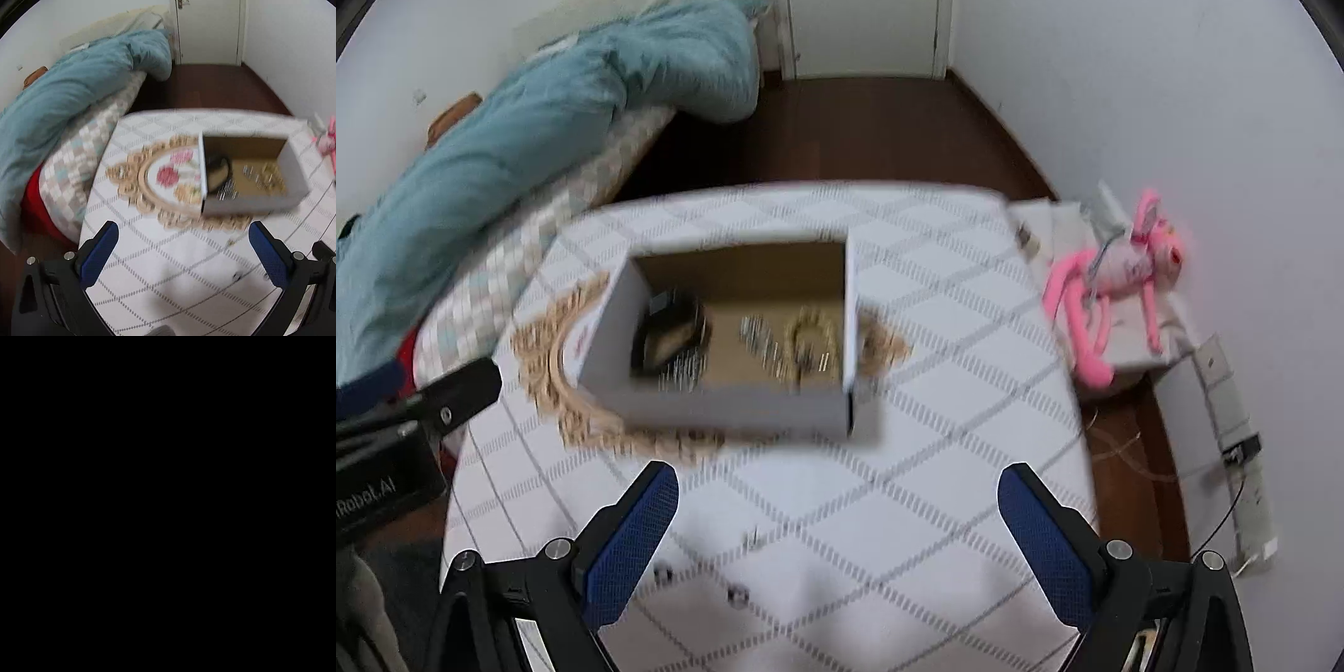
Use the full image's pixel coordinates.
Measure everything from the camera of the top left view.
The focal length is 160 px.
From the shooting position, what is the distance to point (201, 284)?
0.185 metres

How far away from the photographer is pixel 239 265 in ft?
0.628

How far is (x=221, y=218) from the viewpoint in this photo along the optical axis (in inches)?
9.52

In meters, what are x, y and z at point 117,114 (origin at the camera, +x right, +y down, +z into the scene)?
(-0.164, -0.173, 0.473)

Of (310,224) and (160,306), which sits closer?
(160,306)

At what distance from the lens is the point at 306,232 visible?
0.626ft

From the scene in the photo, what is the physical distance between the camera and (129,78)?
2.076ft

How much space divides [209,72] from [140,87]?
137.5 centimetres

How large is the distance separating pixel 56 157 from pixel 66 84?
197 millimetres

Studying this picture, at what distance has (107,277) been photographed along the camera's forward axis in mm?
203

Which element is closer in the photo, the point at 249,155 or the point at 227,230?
the point at 227,230

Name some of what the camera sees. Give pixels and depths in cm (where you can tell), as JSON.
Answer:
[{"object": "beige bead bracelet", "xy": [271, 175]}, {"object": "white cardboard box", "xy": [248, 205], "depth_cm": 20.9}, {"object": "silver chain", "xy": [229, 191]}, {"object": "patterned table", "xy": [181, 284], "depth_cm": 18.9}, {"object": "black band", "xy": [218, 165]}, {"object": "teal duvet", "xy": [52, 103]}]

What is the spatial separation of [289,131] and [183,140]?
30.4 centimetres

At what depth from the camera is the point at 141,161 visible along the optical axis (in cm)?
33.4

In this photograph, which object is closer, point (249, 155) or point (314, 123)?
point (249, 155)

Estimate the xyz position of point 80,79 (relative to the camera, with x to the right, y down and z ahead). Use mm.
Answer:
(-254, -251, 347)

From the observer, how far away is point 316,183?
240 millimetres

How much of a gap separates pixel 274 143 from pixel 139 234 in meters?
0.299
